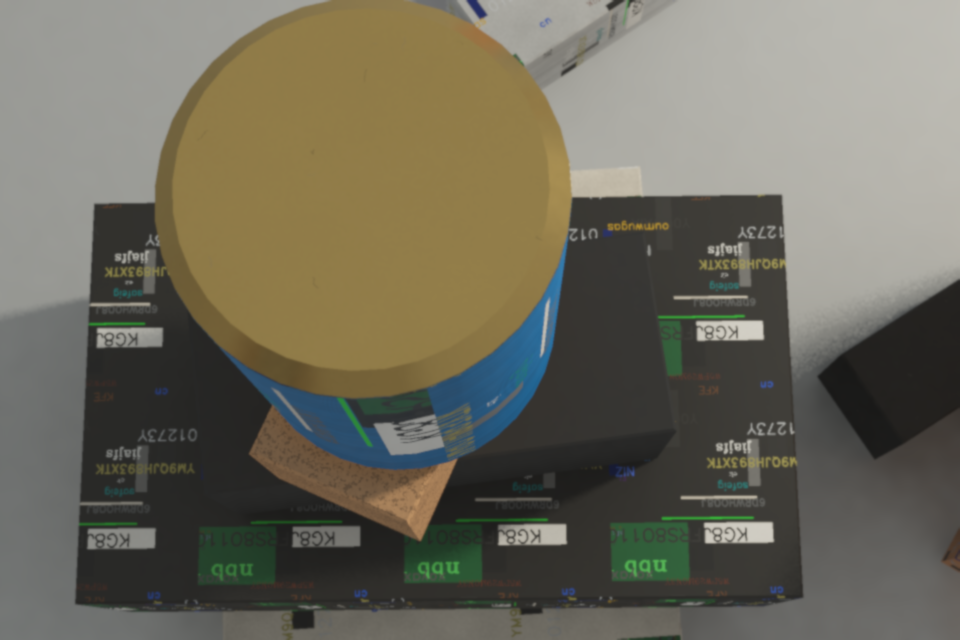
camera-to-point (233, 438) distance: 42.4 cm
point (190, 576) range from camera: 47.5 cm
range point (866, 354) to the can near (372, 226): 32.1 cm
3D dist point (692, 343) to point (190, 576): 17.2 cm
